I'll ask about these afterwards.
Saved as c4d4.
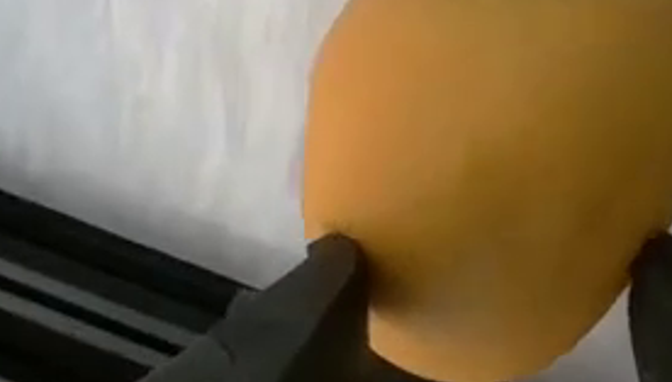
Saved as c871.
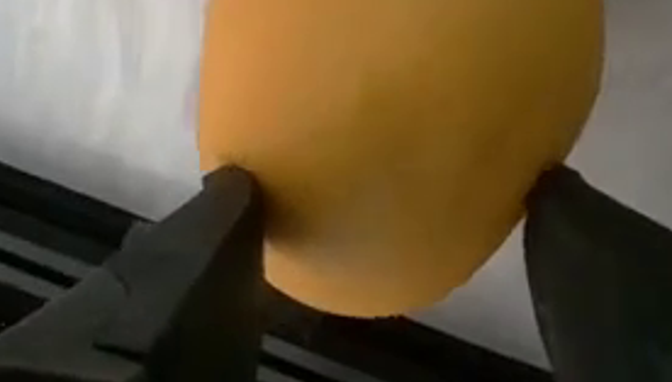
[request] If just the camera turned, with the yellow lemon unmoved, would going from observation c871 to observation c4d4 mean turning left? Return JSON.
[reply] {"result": "yes"}
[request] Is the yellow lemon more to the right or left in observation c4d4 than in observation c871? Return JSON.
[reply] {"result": "right"}
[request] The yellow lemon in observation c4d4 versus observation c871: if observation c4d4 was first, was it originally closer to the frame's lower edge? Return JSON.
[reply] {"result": "yes"}
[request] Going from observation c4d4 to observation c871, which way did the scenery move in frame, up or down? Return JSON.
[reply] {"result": "up"}
